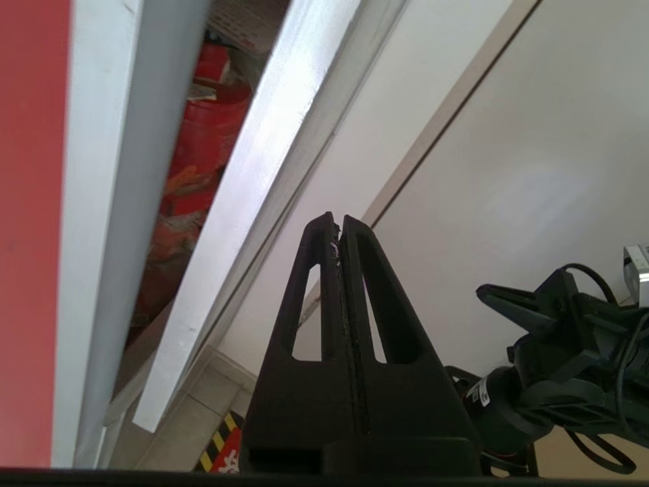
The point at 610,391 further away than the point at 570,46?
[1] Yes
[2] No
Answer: [2]
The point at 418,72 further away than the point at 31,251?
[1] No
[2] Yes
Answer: [2]
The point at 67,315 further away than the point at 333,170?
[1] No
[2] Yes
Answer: [1]
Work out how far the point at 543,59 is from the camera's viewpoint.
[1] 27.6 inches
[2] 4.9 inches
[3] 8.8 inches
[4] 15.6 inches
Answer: [1]
